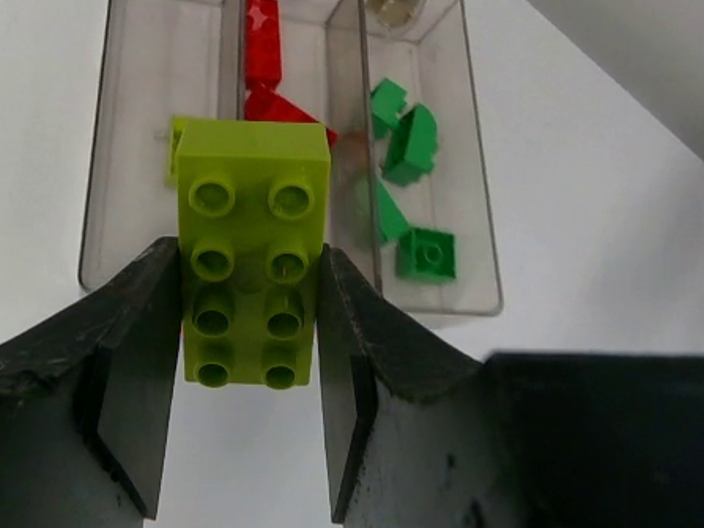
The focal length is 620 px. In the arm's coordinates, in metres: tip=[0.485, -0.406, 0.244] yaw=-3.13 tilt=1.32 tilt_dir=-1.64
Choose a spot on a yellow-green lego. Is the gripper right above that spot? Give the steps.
Yellow-green lego: at (251, 177)
Spot straight below the gripper: (248, 259)
Error right in the image ≈ -0.006 m
Error up in the image ≈ 0.009 m
Image right, in the arm's axes = (cos(yaw), sin(yaw)) = (cos(-3.13), sin(-3.13)) = (-1.000, -0.012)
Image up, in the arm's axes = (-sin(yaw), cos(yaw)) = (0.012, -1.000)
Move = error right × image right + error up × image up = -0.006 × (-1.000, -0.012) + 0.009 × (0.012, -1.000) = (0.006, -0.009) m
Goal = tip + move = (0.485, -0.406) + (0.006, -0.009) = (0.491, -0.415) m
Length of the move = √(0.006² + (-0.009)²) = 0.011 m
Lined up (within 0.02 m)? 0.011 < 0.02, so yes
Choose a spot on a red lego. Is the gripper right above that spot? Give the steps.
Red lego: at (262, 10)
Spot straight below the gripper: (248, 259)
Error right in the image ≈ 0.051 m
Error up in the image ≈ 0.241 m
Image right, in the arm's axes = (cos(yaw), sin(yaw)) = (cos(-3.13), sin(-3.13)) = (-1.000, -0.012)
Image up, in the arm's axes = (-sin(yaw), cos(yaw)) = (0.012, -1.000)
Move = error right × image right + error up × image up = 0.051 × (-1.000, -0.012) + 0.241 × (0.012, -1.000) = (-0.048, -0.242) m
Goal = tip + move = (0.485, -0.406) + (-0.048, -0.242) = (0.437, -0.648) m
Length of the move = √((-0.048)² + (-0.242)²) = 0.247 m
Lined up (within 0.02 m)? 0.247 ≥ 0.02, so no
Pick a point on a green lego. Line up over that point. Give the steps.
Green lego: at (416, 137)
Spot straight below the gripper: (248, 259)
Error right in the image ≈ 0.158 m
Error up in the image ≈ 0.156 m
Image right, in the arm's axes = (cos(yaw), sin(yaw)) = (cos(-3.13), sin(-3.13)) = (-1.000, -0.012)
Image up, in the arm's axes = (-sin(yaw), cos(yaw)) = (0.012, -1.000)
Move = error right × image right + error up × image up = 0.158 × (-1.000, -0.012) + 0.156 × (0.012, -1.000) = (-0.156, -0.158) m
Goal = tip + move = (0.485, -0.406) + (-0.156, -0.158) = (0.329, -0.564) m
Length of the move = √((-0.156)² + (-0.158)²) = 0.222 m
Lined up already (within 0.02 m)? 0.222 ≥ 0.02, so no
